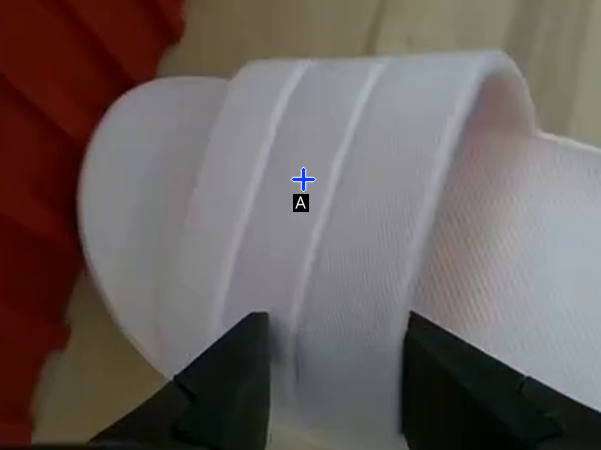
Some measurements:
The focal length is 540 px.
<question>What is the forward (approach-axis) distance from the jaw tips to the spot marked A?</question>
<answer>1.1 centimeters more.</answer>
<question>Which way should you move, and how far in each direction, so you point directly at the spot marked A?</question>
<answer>0.4 centimeters left and 2.8 centimeters up, roughly.</answer>
